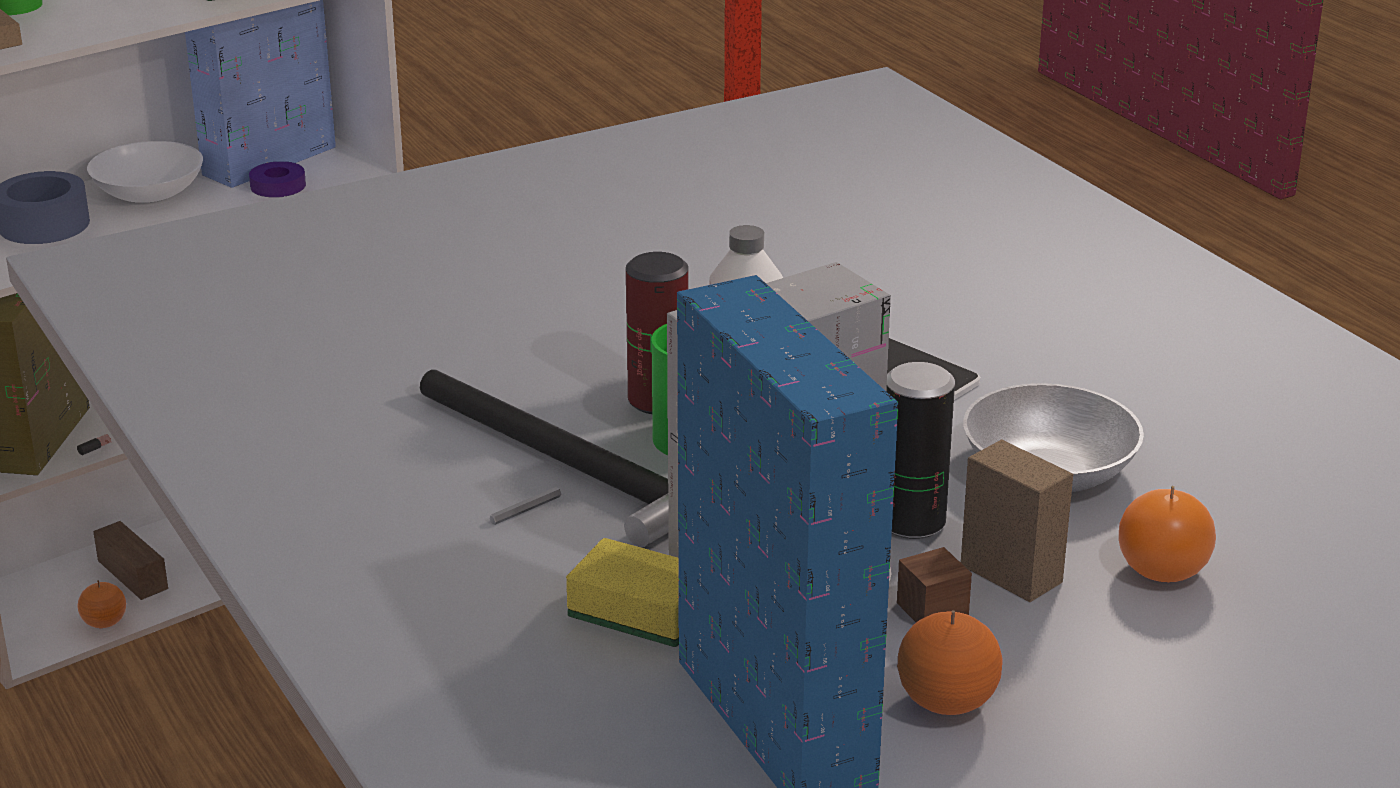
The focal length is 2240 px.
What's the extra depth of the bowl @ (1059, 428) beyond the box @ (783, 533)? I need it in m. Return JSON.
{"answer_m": 0.49}

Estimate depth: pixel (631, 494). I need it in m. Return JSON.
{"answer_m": 1.80}

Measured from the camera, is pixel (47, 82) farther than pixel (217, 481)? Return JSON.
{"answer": true}

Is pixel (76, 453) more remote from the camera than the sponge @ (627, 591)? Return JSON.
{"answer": true}

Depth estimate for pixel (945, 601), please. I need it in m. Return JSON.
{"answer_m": 1.65}

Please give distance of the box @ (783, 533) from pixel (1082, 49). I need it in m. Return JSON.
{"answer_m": 3.28}

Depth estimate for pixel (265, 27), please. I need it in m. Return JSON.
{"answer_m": 2.79}

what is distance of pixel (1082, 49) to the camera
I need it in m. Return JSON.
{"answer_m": 4.49}

